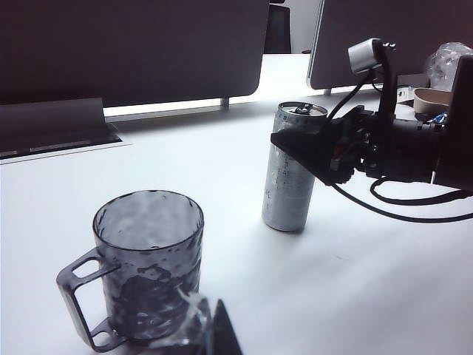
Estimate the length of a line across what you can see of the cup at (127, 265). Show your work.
Actual span ≈ 7.7 cm
Opposite edges: (96, 246), (186, 301)
Span in pixels = sqrt((186 - 96)^2 + (301 - 246)^2) = 105 px
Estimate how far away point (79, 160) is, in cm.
51.7
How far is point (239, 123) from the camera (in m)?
0.754
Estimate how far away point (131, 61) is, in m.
0.655
